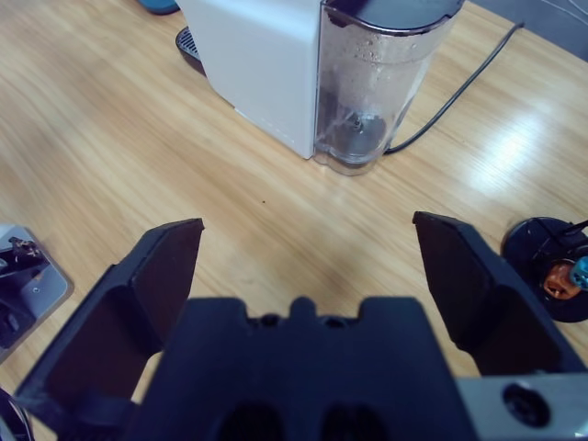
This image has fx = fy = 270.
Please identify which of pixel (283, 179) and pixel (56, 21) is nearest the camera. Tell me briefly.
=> Should be pixel (283, 179).
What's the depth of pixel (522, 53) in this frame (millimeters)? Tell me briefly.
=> Depth: 396 mm.
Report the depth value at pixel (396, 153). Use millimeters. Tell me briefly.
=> The camera is 333 mm from pixel (396, 153).
